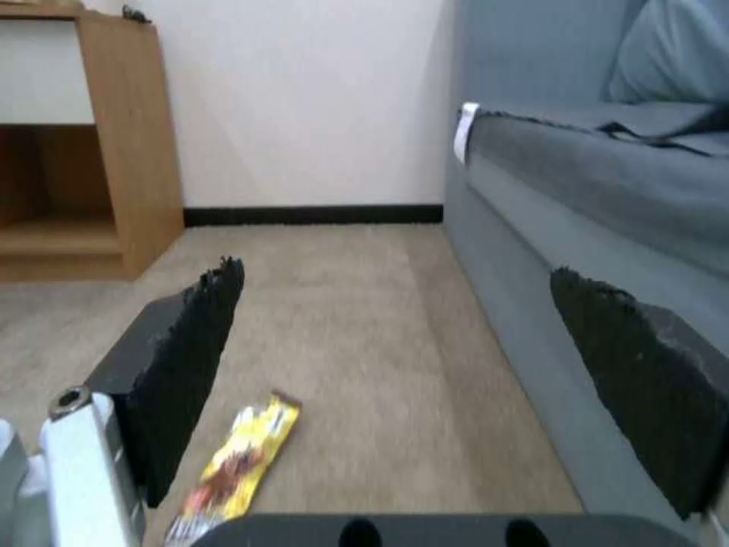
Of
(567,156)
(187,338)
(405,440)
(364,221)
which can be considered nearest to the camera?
(187,338)

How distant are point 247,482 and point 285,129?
851mm

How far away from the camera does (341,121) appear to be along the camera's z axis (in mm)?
1112

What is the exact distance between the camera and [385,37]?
1049 millimetres

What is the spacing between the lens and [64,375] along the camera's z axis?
0.617m

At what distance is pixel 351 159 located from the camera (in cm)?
114.5

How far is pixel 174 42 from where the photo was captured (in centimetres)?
104.0

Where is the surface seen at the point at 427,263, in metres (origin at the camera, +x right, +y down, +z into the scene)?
(0.162, -0.025, 0.966)

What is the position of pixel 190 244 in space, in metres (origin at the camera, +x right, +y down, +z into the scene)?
(-0.506, -0.070, 1.072)

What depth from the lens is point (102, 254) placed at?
87.3 cm

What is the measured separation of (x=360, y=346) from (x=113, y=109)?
690mm

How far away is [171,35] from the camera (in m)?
1.035

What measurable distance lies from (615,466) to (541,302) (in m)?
0.174

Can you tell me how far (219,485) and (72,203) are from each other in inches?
41.26

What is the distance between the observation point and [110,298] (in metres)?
0.817

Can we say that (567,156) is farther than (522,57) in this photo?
No

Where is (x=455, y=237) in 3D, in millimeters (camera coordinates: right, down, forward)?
(239, -78, 989)

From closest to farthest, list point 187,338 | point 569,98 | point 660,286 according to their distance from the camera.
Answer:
1. point 187,338
2. point 660,286
3. point 569,98

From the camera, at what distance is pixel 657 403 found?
0.275ft

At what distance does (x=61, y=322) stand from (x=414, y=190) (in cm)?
92.5

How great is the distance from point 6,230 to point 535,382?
4.078 feet

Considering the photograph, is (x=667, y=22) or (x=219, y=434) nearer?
(x=219, y=434)

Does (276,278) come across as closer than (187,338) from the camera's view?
No
